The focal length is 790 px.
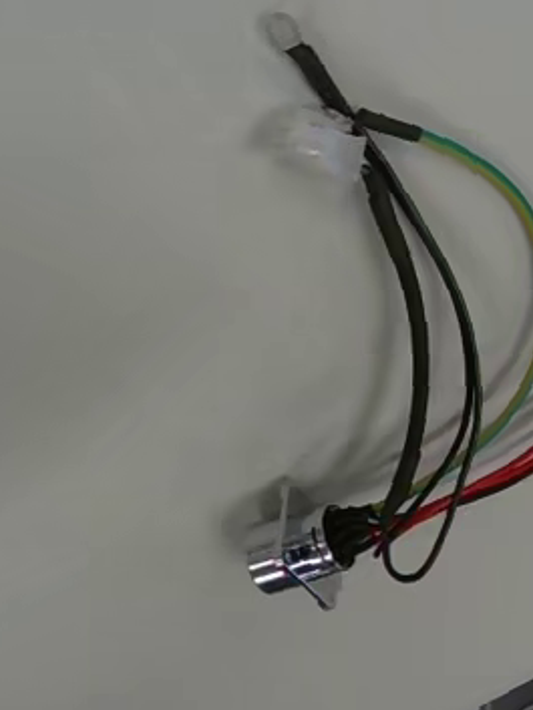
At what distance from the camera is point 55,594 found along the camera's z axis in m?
0.249

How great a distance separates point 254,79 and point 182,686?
0.201 metres

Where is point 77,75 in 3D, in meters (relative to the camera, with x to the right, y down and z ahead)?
(-0.042, -0.063, 0.185)

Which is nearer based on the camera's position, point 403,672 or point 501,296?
point 501,296

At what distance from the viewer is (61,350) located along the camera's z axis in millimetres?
214

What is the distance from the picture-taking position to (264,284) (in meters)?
0.209

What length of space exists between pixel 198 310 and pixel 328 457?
0.060m

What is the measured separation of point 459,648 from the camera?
0.274 meters

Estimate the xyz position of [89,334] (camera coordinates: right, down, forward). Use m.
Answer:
(-0.046, -0.005, 0.212)

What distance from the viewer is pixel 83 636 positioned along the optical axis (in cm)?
25.8

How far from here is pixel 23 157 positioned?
19.2 cm

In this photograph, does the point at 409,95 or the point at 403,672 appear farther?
the point at 403,672

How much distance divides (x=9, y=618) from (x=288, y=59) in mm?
188

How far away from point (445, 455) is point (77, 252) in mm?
121

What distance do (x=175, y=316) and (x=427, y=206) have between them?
0.233 feet

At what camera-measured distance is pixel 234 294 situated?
21.0 centimetres

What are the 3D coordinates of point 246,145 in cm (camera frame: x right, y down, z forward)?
(-0.5, -5.0, 19.4)

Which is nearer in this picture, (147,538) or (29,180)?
(29,180)

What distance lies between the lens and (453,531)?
250 millimetres

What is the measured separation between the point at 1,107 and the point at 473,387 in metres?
0.139

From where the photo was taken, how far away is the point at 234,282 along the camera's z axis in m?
0.209
